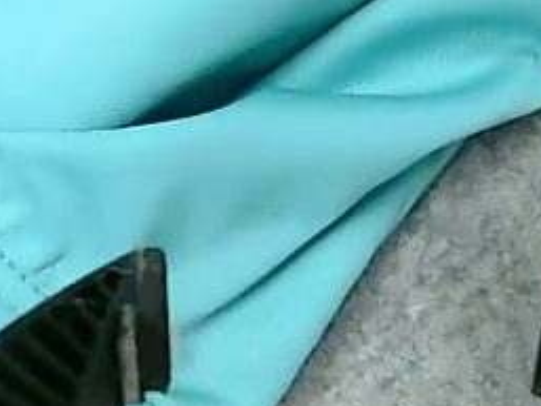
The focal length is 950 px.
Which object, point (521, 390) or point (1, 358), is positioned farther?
point (521, 390)

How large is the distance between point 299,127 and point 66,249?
53mm

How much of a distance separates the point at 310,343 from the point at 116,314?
4.27 inches

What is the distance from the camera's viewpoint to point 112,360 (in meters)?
0.12

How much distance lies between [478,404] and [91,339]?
148mm

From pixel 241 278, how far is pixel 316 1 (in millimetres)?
64

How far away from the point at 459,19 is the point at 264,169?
0.05 meters

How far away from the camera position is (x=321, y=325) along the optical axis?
0.731ft

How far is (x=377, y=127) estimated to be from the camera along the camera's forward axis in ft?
0.61

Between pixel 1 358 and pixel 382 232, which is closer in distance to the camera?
pixel 1 358

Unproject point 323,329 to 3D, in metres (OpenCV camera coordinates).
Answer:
(0.012, 0.029, 0.225)

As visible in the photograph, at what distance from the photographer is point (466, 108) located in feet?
0.63

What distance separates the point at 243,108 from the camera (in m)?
0.18

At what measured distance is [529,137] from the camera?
0.23 m

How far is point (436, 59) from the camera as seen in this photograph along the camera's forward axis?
0.19m

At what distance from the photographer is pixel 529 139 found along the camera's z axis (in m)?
0.23

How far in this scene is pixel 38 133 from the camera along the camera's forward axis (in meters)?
0.18

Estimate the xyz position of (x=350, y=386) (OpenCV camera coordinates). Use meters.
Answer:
(0.020, 0.045, 0.244)

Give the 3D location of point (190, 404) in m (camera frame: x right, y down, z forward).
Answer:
(-0.018, 0.045, 0.218)
